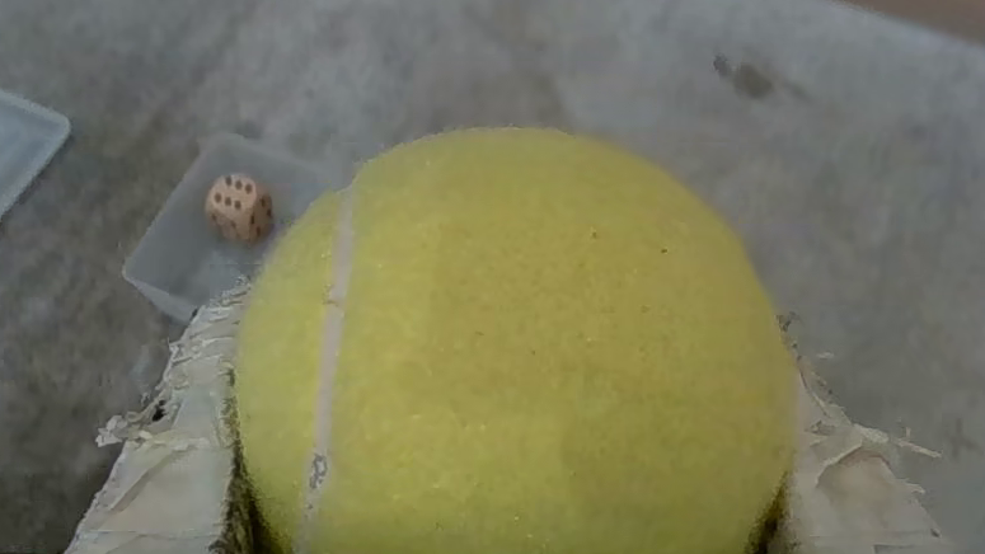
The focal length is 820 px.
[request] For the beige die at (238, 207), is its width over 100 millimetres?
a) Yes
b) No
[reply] b
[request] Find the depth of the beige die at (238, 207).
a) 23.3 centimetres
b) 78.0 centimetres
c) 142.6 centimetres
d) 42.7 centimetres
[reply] b
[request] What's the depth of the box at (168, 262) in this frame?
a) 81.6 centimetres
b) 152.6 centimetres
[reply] a
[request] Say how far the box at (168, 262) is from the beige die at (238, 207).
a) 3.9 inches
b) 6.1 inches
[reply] a
